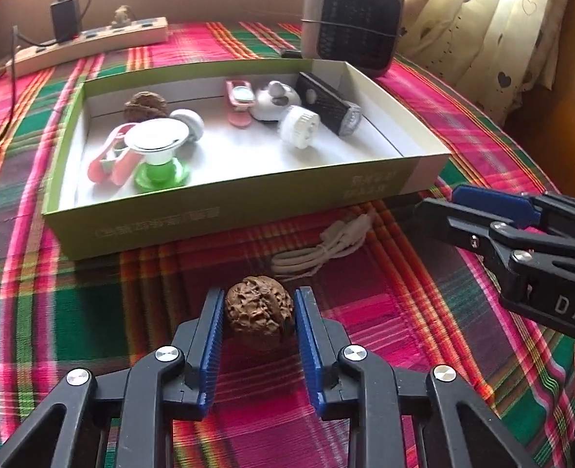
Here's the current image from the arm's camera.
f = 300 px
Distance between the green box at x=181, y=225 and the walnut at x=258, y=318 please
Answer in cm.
5.9 cm

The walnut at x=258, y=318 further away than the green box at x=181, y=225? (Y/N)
N

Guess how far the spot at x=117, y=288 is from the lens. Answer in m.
0.122 m

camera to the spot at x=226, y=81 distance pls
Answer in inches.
8.3 in

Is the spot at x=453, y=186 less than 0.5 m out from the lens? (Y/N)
Y

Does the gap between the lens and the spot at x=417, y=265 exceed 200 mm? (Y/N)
N

